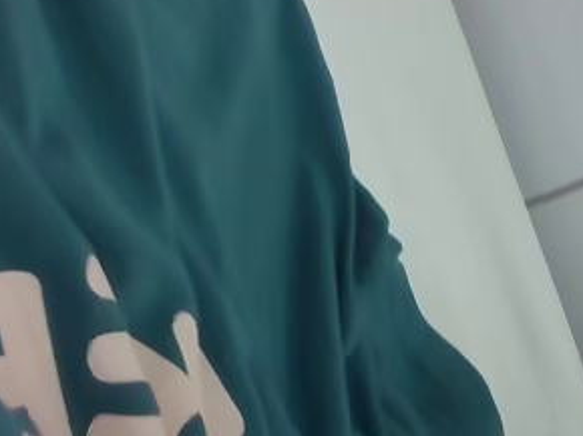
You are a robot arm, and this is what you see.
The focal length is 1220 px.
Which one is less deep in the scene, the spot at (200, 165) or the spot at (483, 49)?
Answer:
the spot at (200, 165)
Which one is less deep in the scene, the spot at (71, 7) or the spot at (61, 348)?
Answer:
the spot at (61, 348)
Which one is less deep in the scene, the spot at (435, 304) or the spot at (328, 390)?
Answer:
the spot at (328, 390)
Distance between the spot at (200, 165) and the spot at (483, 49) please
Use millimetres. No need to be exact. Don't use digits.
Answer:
five hundred twenty-nine millimetres
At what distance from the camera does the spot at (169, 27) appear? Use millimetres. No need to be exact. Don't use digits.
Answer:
four hundred twenty-seven millimetres
